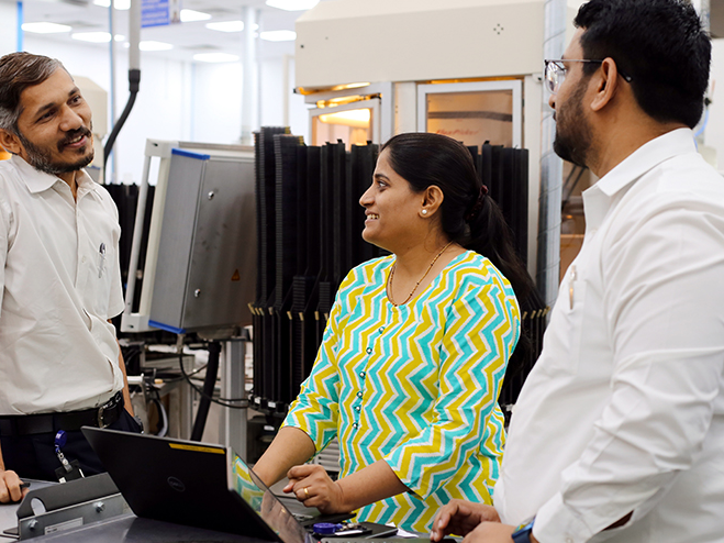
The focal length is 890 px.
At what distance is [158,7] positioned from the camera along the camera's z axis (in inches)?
351

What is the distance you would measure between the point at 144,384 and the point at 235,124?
13256 millimetres

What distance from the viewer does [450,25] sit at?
3.45 metres

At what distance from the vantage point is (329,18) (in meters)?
3.64

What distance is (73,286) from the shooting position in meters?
2.10

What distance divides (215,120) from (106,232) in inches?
581

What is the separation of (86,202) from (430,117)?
1758mm

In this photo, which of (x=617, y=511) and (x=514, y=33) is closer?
(x=617, y=511)

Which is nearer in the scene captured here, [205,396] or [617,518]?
[617,518]

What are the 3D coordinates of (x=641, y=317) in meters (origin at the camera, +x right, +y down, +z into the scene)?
(0.34, 0.05, 1.06)

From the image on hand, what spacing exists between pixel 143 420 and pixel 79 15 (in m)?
9.82

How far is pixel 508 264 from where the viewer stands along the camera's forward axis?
204 centimetres

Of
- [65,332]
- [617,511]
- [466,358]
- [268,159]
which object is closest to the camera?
[617,511]

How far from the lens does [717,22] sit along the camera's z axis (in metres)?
7.12

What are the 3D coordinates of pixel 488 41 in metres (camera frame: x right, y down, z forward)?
(0.49, -0.88, 3.41)

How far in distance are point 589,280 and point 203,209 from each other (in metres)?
2.21

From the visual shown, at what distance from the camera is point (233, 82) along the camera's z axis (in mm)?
16339

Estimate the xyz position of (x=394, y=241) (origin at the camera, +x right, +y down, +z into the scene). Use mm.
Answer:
(72, -66, 1947)

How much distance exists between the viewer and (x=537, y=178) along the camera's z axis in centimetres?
338

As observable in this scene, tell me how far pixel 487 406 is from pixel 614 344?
0.65 metres

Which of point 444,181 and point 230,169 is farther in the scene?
point 230,169

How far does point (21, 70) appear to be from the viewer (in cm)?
202

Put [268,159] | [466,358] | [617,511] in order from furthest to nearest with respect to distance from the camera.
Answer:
[268,159] → [466,358] → [617,511]
